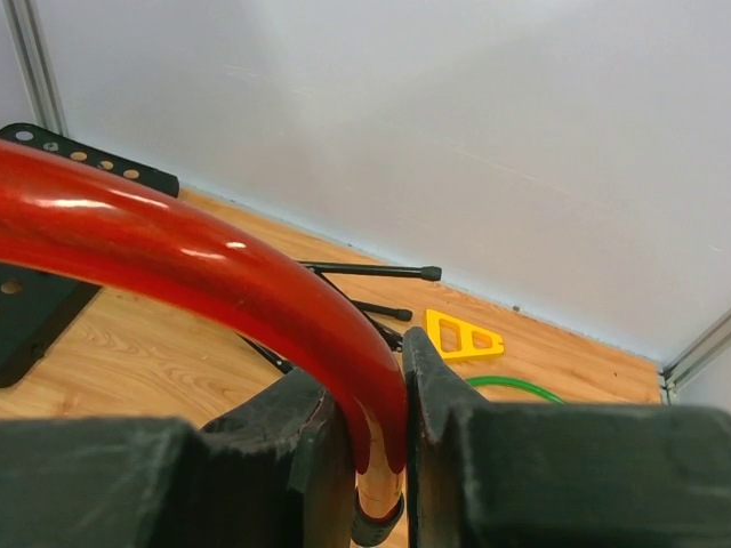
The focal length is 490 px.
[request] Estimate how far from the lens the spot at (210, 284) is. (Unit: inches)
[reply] 2.5
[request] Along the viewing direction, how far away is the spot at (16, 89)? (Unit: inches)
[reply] 32.5
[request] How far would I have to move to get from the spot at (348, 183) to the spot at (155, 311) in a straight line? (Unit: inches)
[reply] 13.6
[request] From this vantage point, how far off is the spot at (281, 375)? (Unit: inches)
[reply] 26.4
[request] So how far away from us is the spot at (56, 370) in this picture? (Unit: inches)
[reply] 24.2
